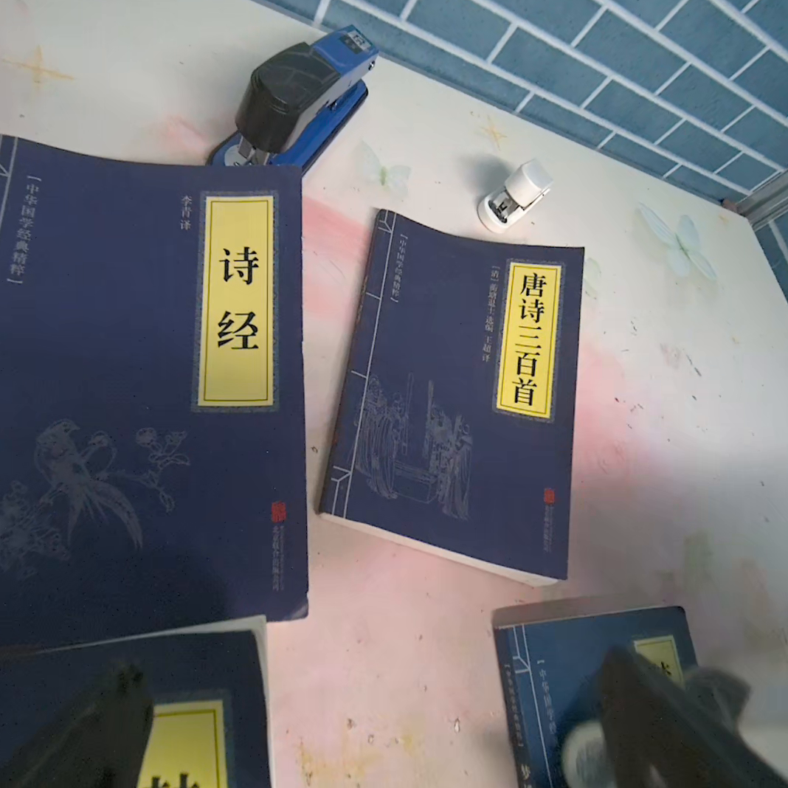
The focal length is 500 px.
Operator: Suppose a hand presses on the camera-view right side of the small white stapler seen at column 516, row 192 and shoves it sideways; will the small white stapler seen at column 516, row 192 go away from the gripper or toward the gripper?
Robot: toward the gripper
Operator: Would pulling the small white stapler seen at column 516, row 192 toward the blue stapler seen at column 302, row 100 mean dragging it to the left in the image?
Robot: yes
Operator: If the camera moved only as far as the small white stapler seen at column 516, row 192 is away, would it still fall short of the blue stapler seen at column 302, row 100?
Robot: no
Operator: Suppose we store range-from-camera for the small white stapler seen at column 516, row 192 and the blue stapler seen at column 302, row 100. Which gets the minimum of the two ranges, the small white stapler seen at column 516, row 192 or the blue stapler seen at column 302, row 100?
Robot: the blue stapler
